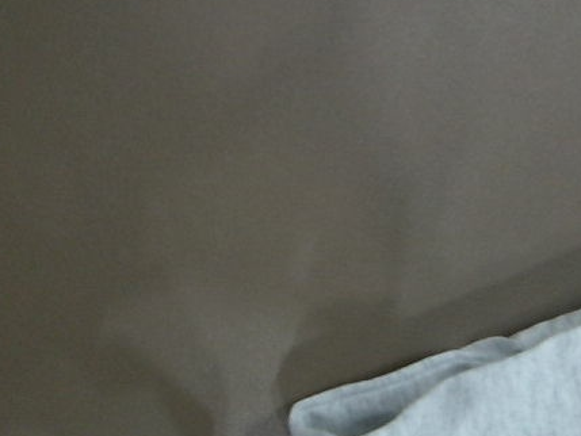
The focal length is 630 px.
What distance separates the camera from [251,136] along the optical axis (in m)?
0.15

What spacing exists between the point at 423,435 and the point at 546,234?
6.7 centimetres

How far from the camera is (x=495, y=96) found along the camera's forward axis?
0.17m

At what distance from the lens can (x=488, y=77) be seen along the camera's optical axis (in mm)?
164

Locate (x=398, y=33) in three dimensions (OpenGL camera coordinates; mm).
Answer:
(27, 47, -155)

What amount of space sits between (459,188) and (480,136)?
15mm

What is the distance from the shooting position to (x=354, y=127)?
6.15 inches

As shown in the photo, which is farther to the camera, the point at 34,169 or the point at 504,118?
the point at 504,118

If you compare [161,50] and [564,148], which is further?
[564,148]

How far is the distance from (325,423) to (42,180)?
0.09 meters

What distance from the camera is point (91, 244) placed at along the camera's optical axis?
0.14 meters

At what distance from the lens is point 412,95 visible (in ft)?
0.52

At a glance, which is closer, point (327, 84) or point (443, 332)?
point (327, 84)

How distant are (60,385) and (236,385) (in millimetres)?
40

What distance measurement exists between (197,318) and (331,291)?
3.4 centimetres

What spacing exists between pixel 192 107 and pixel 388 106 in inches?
1.92

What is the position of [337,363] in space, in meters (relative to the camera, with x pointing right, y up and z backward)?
(0.013, -0.038, -0.167)

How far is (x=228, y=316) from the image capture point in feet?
0.51

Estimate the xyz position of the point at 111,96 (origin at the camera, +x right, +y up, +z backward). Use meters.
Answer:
(-0.039, 0.027, -0.140)

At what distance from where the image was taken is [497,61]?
16.4cm

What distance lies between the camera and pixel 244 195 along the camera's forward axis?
0.15 metres
